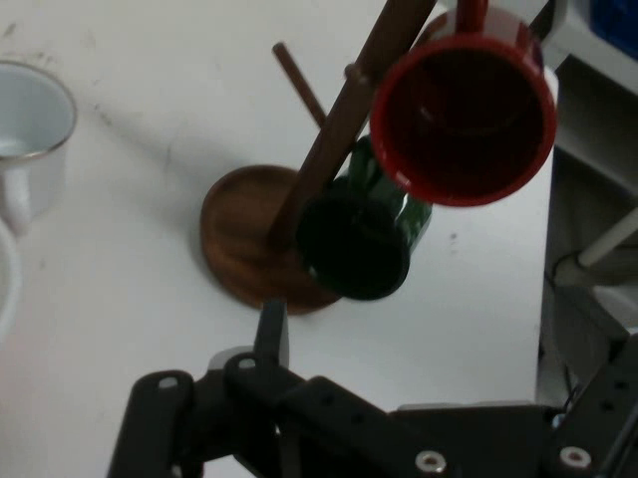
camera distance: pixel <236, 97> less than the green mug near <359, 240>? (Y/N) N
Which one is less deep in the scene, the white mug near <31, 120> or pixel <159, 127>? the white mug near <31, 120>
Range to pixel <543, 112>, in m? 0.305 metres, roughly.
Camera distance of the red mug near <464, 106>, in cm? About 39.2 centimetres from the camera.
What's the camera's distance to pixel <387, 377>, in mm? Looks like 460 millimetres.
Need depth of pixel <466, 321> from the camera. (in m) Close to 0.524 metres.
